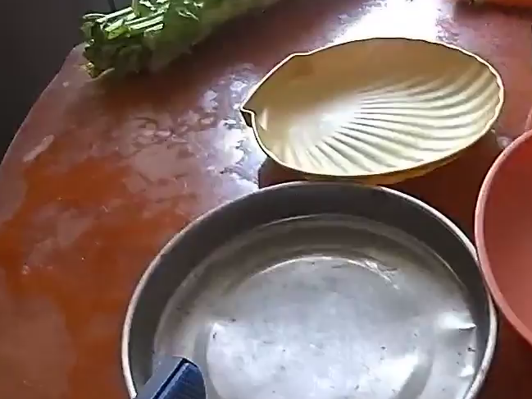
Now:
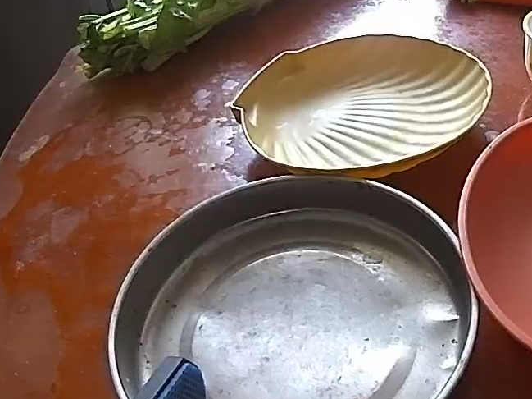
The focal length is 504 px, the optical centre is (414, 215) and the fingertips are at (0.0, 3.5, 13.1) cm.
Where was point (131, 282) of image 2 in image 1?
[143, 289]
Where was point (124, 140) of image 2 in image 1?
[131, 142]
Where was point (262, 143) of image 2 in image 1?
[273, 147]
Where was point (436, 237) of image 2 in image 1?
[452, 245]
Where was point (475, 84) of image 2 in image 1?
[486, 89]
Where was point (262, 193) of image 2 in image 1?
[275, 198]
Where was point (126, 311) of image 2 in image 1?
[139, 318]
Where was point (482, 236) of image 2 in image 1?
[498, 244]
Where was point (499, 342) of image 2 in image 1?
[516, 351]
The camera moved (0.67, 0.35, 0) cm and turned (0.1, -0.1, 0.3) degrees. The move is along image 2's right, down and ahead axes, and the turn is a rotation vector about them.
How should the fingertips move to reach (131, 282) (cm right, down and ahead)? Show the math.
Match in image 1: (143, 289)
Lens distortion: too large to triangulate
Depth by eye ≈ 17.7 cm
Right of the camera ≈ -11.3 cm
Down from the camera ≈ 2.7 cm
From the fingertips = (right, down, depth) − fingertips = (-11.3, 2.7, 17.7) − (0.0, 3.5, 13.1) = (-11.3, -0.8, 4.6) cm
Between the fingers? no
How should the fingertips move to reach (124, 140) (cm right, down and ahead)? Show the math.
Match in image 1: (131, 142)
Lens distortion: too large to triangulate
Depth by eye ≈ 29.4 cm
Right of the camera ≈ -19.4 cm
Down from the camera ≈ -5.0 cm
From the fingertips = (right, down, depth) − fingertips = (-19.4, -5.0, 29.4) − (0.0, 3.5, 13.1) = (-19.4, -8.5, 16.3) cm
Between the fingers? no
